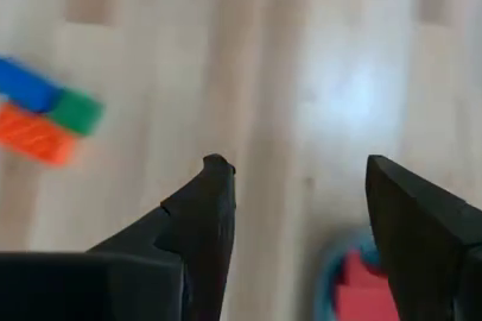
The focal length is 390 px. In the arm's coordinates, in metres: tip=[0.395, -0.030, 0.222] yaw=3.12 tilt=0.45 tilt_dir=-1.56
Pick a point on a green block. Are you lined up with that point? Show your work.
Green block: at (77, 112)
Where the gripper would land: (277, 155)
Gap right in the picture: about -0.166 m
Gap up in the picture: about 0.034 m
Picture right, in the arm's axes = (cos(yaw), sin(yaw)) = (cos(3.12), sin(3.12)) = (-1.000, 0.022)
Picture up, in the arm's axes = (-sin(yaw), cos(yaw)) = (-0.022, -1.000)
Move = gap right * picture right + gap up * picture up = -0.166 * (-1.000, 0.022) + 0.034 * (-0.022, -1.000) = (0.165, -0.038) m
Goal = tip + move = (0.395, -0.030) + (0.165, -0.038) = (0.560, -0.068) m
Distance to move = sqrt(0.165^2 + (-0.038)^2) = 0.169 m
Lined up (within 0.02 m)? 0.169 >= 0.02, so no
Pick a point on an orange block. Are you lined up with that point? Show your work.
Orange block: at (21, 130)
Where the gripper would land: (277, 155)
Gap right in the picture: about -0.211 m
Gap up in the picture: about 0.018 m
Picture right, in the arm's axes = (cos(yaw), sin(yaw)) = (cos(3.12), sin(3.12)) = (-1.000, 0.022)
Picture up, in the arm's axes = (-sin(yaw), cos(yaw)) = (-0.022, -1.000)
Move = gap right * picture right + gap up * picture up = -0.211 * (-1.000, 0.022) + 0.018 * (-0.022, -1.000) = (0.211, -0.023) m
Goal = tip + move = (0.395, -0.030) + (0.211, -0.023) = (0.606, -0.053) m
Distance to move = sqrt(0.211^2 + (-0.023)^2) = 0.212 m
Lined up (within 0.02 m)? 0.212 >= 0.02, so no
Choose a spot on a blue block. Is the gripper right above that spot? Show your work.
Blue block: at (32, 93)
Where the gripper would land: (277, 155)
Gap right in the picture: about -0.198 m
Gap up in the picture: about 0.048 m
Picture right, in the arm's axes = (cos(yaw), sin(yaw)) = (cos(3.12), sin(3.12)) = (-1.000, 0.022)
Picture up, in the arm's axes = (-sin(yaw), cos(yaw)) = (-0.022, -1.000)
Move = gap right * picture right + gap up * picture up = -0.198 * (-1.000, 0.022) + 0.048 * (-0.022, -1.000) = (0.197, -0.052) m
Goal = tip + move = (0.395, -0.030) + (0.197, -0.052) = (0.592, -0.082) m
Distance to move = sqrt(0.197^2 + (-0.052)^2) = 0.204 m
Lined up (within 0.02 m)? 0.204 >= 0.02, so no
